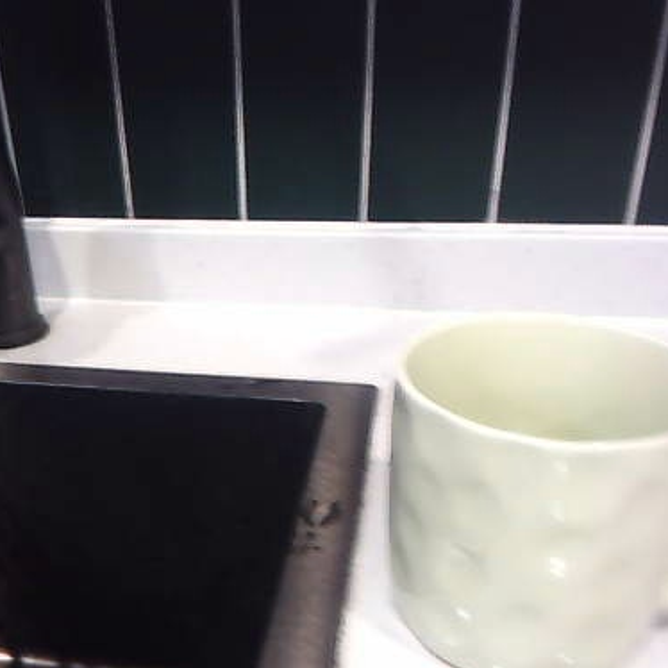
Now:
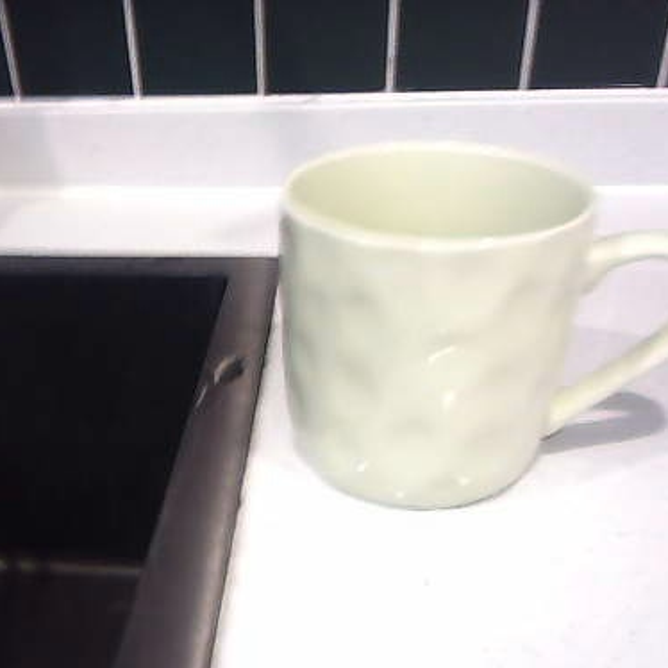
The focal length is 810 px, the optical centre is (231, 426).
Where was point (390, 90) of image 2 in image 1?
[491, 221]
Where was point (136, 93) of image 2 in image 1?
[242, 218]
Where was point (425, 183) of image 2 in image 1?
[537, 351]
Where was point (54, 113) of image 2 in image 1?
[163, 231]
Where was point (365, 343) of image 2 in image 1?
[476, 526]
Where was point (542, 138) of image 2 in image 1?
[647, 273]
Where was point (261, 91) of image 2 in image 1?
[362, 218]
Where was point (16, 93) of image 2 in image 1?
[130, 215]
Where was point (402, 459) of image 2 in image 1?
[509, 640]
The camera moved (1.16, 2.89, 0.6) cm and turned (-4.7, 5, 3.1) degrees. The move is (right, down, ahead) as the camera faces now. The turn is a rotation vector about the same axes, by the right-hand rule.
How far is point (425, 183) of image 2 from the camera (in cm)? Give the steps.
Same point in image 1: (537, 351)
Lens distortion: small
With the camera's turn undone = (537, 351) rotated by (4.7, -5, -3.1) degrees = (455, 272)
Disparity in y = 272 - 183 = 89 px
Pixels from centre = 272 - 426 = -154 px
Depth = (focal length × move down - pixels from centre × move ahead) / disparity = (810 × 2.89 - (-154) × 0.6) / 89 = (2340.9 - (-92.4)) / 89 = 2433.3 / 89 = 27.3 cm
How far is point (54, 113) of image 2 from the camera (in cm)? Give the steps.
Same point in image 1: (163, 231)
Lens distortion: small
With the camera's turn undone = (163, 231) rotated by (4.7, -5, -3.1) degrees = (76, 162)
Disparity in y = 162 - 113 = 49 px
Pixels from centre = 162 - 426 = -264 px
Depth = (focal length × move down - pixels from centre × move ahead) / disparity = (810 × 2.89 - (-264) × 0.6) / 49 = (2340.9 - (-158.4)) / 49 = 2499.3 / 49 = 51.0 cm
